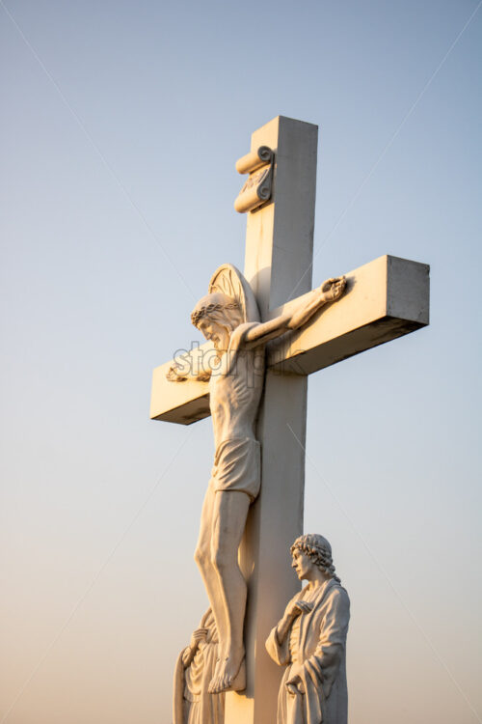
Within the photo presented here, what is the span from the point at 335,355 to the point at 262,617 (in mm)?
1424

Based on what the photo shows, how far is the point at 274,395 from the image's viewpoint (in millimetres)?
6523

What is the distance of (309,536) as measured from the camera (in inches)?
229

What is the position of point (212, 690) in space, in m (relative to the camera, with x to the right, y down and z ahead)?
(-0.15, 1.72, 6.12)

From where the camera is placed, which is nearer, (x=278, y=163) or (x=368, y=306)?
(x=368, y=306)

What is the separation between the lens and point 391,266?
5.73 metres

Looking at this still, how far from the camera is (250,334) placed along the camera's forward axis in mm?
6457

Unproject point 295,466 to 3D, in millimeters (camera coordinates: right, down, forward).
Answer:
(298, 572, 6402)

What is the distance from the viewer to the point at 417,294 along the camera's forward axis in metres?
5.73

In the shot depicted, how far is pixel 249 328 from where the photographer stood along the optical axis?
21.3 feet

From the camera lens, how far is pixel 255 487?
6.27 meters

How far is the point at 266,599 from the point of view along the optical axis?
6.13 metres

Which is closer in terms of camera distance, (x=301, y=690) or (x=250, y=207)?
(x=301, y=690)

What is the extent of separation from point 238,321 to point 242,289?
191mm

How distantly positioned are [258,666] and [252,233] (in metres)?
2.58

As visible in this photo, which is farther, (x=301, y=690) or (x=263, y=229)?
(x=263, y=229)

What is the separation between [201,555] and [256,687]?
78 cm

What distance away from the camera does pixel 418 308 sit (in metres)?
5.72

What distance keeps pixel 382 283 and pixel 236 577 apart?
1.74 metres

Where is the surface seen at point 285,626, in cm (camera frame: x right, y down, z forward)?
(22, 130, 577)

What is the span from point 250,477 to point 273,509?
21 cm
